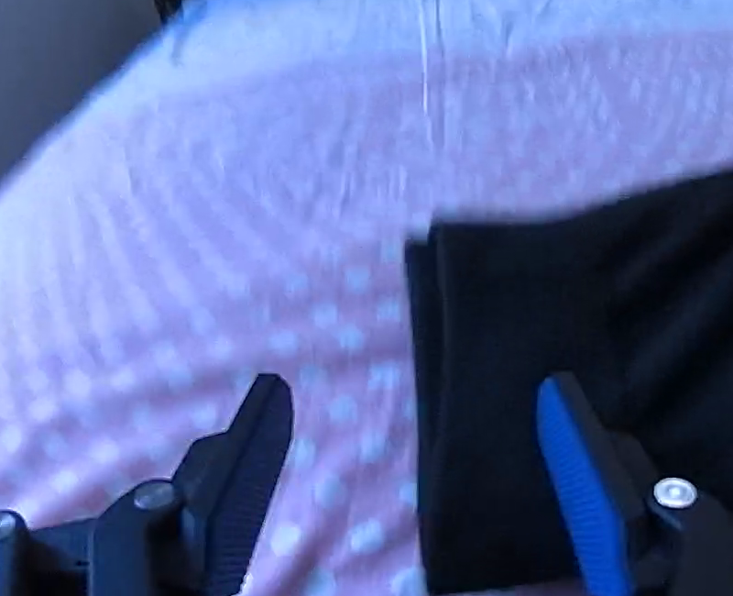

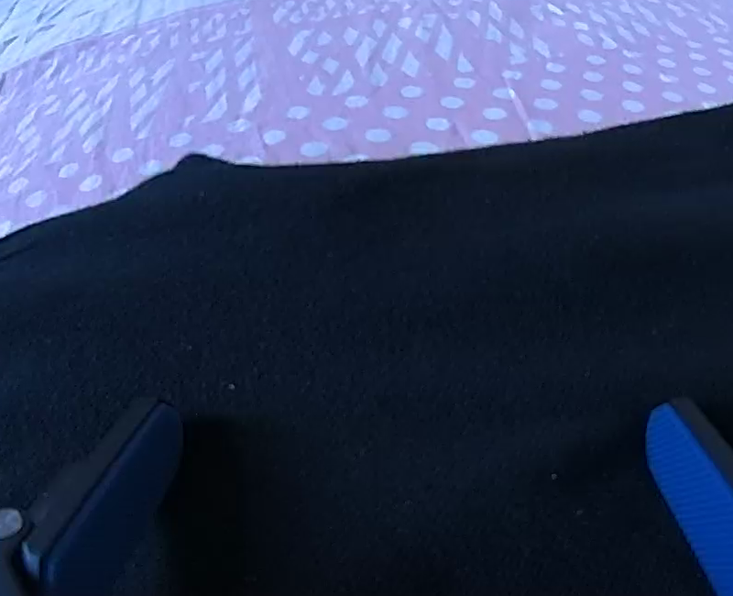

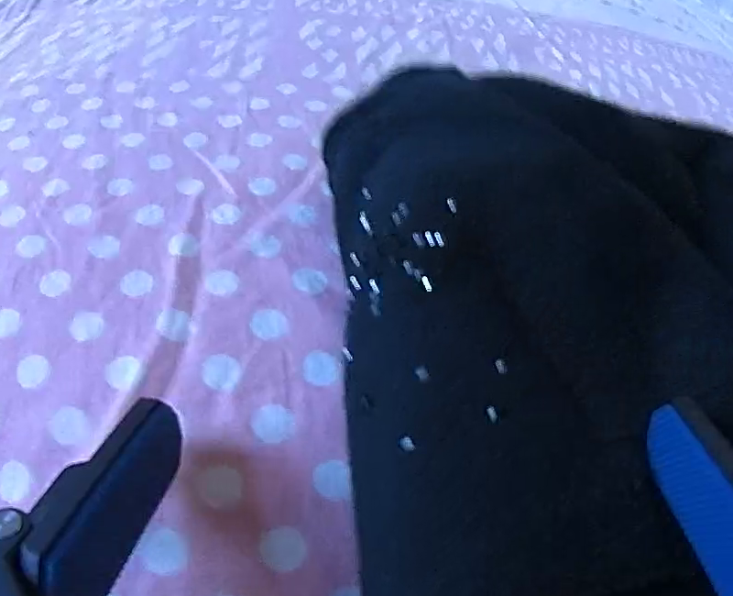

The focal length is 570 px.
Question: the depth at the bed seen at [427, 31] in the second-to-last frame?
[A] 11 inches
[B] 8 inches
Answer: A

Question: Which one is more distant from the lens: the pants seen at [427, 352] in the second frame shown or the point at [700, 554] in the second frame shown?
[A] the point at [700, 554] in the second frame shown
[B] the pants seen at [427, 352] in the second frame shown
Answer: B

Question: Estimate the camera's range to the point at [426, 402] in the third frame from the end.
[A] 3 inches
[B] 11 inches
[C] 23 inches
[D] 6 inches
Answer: D

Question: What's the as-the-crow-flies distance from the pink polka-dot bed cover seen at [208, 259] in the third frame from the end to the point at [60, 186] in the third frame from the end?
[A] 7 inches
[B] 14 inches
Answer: A

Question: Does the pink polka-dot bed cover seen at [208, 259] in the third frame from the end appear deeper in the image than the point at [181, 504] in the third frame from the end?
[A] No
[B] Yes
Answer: B

